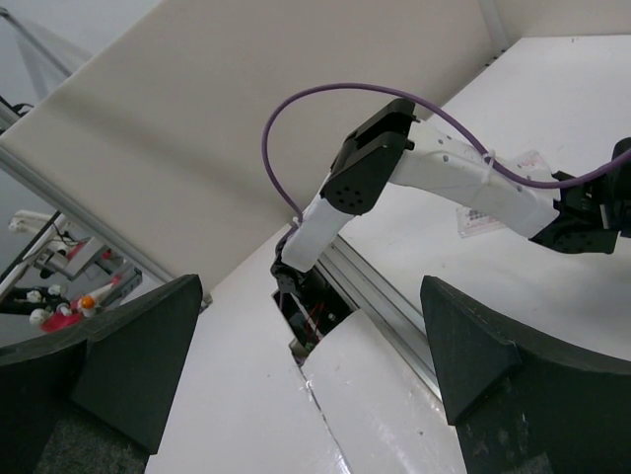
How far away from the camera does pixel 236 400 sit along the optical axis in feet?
2.334

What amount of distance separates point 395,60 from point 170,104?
0.547 metres

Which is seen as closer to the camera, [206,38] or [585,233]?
[585,233]

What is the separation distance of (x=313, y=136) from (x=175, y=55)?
0.345 m

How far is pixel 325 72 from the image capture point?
89.7 centimetres

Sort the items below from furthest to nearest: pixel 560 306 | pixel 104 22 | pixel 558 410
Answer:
pixel 104 22 > pixel 560 306 > pixel 558 410

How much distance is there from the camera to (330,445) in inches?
21.71

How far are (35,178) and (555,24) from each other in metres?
1.171

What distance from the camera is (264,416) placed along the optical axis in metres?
0.651

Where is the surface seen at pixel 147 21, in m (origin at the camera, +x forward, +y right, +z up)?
(0.716, -0.331, 0.398)

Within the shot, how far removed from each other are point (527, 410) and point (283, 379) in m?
0.659

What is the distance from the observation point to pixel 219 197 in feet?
2.982

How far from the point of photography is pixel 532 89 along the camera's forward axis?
82.3 centimetres

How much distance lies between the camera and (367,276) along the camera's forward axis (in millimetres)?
735

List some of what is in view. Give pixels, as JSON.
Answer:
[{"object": "white pink-printed packet", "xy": [478, 219]}]

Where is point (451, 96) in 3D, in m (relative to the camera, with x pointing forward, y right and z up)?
(1.054, 0.347, 0.377)

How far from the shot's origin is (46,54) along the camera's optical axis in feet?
6.117

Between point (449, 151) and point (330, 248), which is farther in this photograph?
point (330, 248)
